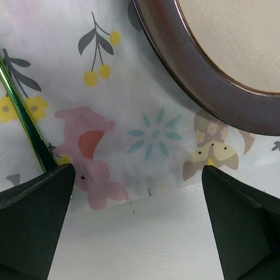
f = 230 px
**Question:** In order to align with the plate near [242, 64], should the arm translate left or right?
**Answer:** right

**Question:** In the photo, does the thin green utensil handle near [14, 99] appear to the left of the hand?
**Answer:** Yes.

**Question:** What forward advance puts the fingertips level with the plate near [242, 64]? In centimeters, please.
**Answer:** 5.5

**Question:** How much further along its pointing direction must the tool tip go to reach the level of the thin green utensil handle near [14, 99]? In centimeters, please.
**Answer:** 1.6

